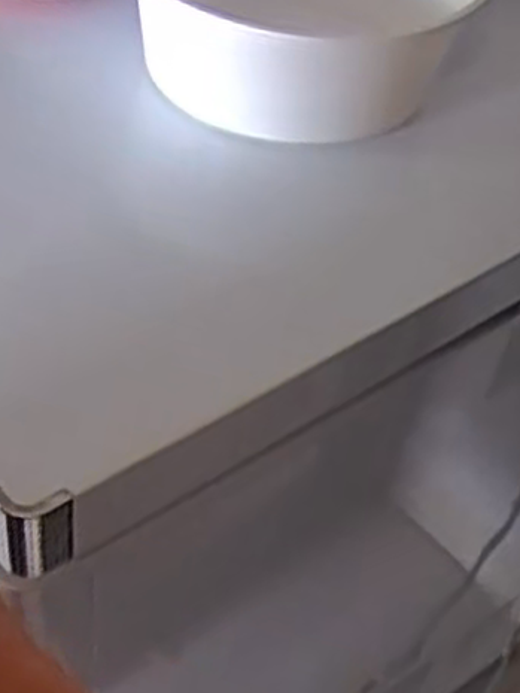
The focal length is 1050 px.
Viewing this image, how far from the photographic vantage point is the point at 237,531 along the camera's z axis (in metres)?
1.02

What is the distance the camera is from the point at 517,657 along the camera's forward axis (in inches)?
58.72

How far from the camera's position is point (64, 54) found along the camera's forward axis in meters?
0.74

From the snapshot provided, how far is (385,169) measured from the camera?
0.67 meters

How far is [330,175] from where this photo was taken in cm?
68.6

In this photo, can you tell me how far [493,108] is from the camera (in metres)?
0.71

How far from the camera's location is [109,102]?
732mm

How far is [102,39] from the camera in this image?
28.47 inches
